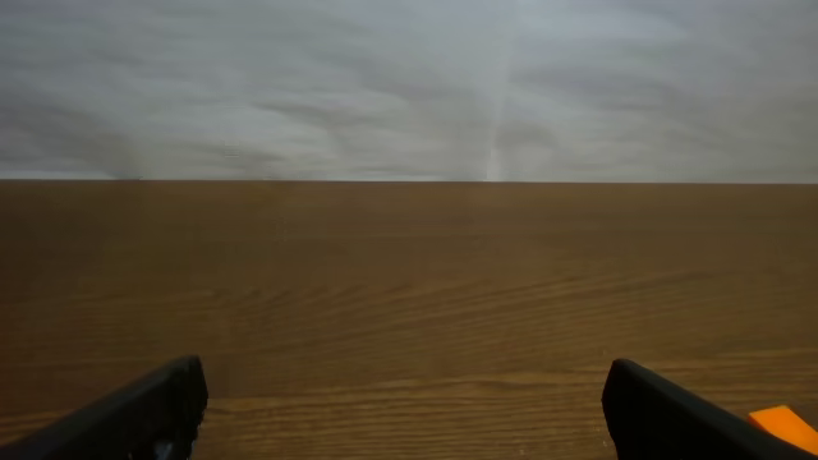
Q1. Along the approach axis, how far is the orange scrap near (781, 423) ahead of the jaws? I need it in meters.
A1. That'd be 0.152 m.

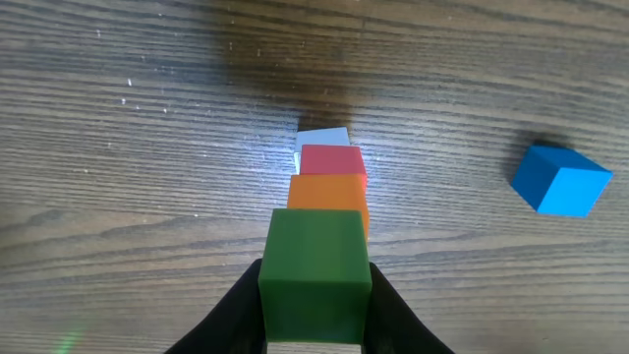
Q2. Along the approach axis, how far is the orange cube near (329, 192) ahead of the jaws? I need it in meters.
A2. That'd be 0.024 m.

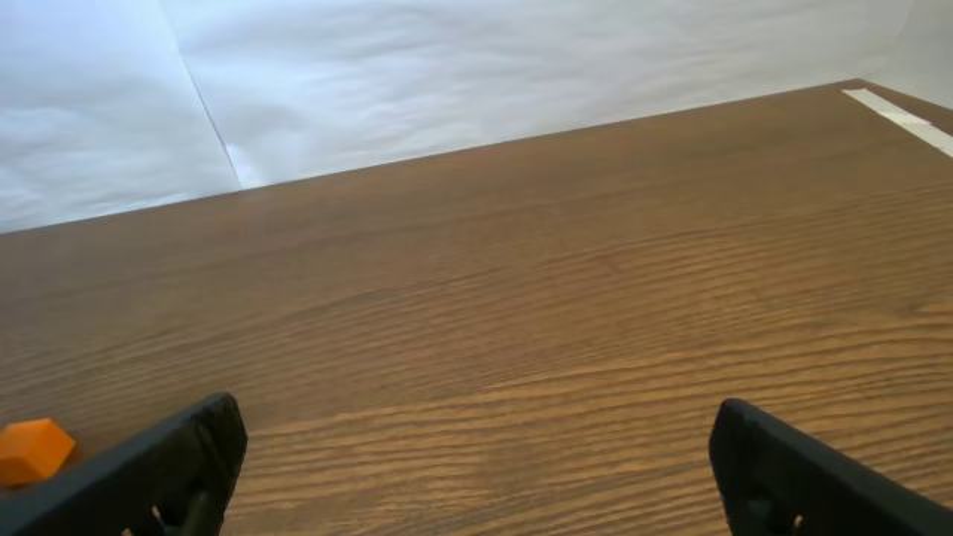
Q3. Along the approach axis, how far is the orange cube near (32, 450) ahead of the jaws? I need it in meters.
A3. That'd be 0.127 m.

